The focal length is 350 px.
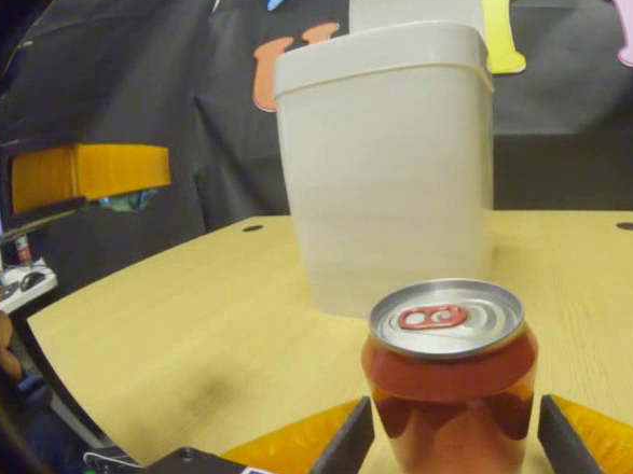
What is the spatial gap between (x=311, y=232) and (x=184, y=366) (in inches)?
7.95

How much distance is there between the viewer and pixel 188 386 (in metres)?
0.274

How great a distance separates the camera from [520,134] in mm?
618

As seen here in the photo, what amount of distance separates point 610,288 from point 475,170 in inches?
8.54

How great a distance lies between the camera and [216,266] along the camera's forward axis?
0.640 m

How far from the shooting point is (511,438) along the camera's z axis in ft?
0.310

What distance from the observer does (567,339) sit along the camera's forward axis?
21.0cm

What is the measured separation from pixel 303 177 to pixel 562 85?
0.624m

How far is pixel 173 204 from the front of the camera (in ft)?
3.998

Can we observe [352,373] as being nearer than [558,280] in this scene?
Yes

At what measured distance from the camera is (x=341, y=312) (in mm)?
353

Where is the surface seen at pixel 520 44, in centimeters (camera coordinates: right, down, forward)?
(39.3, -51.0, 55.9)

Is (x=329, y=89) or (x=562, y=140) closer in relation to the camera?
(x=329, y=89)

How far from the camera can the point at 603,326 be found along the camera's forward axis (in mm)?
206

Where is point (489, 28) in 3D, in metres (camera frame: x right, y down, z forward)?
(0.332, -0.570, 0.594)

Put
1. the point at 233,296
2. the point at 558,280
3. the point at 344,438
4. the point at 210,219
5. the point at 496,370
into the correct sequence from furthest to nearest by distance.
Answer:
the point at 210,219
the point at 233,296
the point at 558,280
the point at 344,438
the point at 496,370

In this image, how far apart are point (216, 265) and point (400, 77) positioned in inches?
20.38

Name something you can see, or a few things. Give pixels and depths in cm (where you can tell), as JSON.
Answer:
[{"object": "red pop can", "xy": [450, 387], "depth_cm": 9.1}, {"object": "blue paper", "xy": [127, 200]}, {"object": "bin", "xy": [386, 166], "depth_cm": 27.6}]
